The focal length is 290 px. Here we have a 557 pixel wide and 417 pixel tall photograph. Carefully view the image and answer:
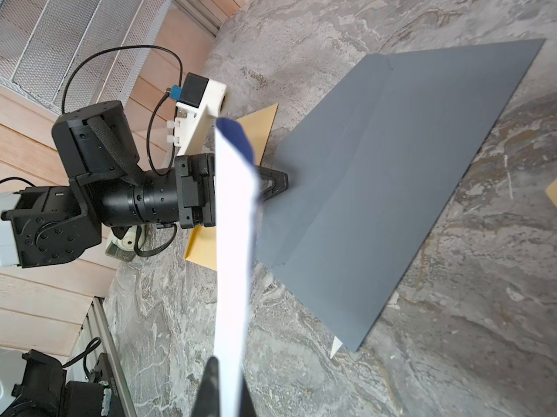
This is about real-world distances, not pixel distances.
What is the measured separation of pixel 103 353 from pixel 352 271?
48.9cm

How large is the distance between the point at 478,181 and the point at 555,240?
0.153 feet

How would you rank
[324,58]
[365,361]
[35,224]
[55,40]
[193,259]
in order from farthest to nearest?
1. [55,40]
2. [193,259]
3. [324,58]
4. [35,224]
5. [365,361]

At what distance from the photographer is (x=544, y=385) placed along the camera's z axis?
0.519ft

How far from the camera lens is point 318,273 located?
258 millimetres

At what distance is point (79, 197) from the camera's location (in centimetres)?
25.1

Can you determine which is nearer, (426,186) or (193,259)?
(426,186)

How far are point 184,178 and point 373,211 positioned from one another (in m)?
0.16

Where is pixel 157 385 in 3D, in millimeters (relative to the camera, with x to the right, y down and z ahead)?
(-159, 216, 358)

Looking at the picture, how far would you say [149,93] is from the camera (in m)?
0.67

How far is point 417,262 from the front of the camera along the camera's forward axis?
21.2cm

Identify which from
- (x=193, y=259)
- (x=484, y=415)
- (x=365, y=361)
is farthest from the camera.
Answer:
(x=193, y=259)

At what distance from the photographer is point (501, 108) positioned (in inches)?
8.40

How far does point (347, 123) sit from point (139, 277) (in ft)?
1.46

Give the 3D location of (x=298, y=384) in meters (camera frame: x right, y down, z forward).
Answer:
(0.013, 0.128, 0.234)

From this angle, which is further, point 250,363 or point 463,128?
point 250,363

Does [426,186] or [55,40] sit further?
[55,40]

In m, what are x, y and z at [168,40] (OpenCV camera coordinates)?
(-0.274, -0.389, 0.682)

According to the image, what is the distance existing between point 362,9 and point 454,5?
107 millimetres

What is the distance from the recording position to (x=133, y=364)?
0.42m

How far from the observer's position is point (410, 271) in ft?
0.70

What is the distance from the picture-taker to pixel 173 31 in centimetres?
68.7

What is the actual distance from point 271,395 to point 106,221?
0.22 metres
